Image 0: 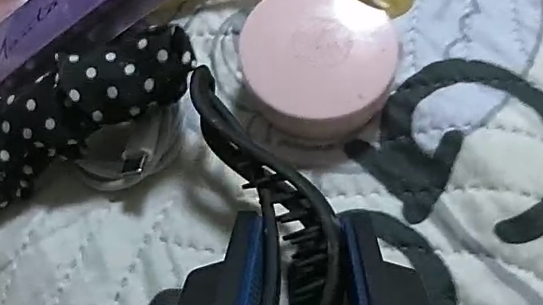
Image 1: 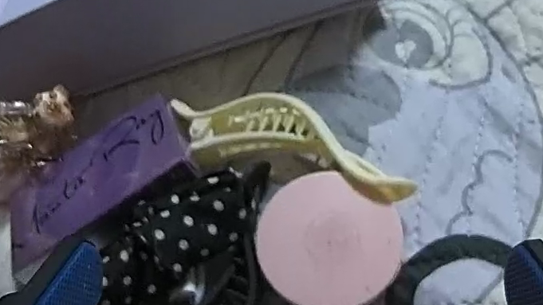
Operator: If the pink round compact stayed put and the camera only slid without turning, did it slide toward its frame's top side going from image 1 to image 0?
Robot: no
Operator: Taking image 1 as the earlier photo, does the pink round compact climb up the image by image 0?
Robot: yes
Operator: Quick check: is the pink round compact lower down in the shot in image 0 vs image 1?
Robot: no
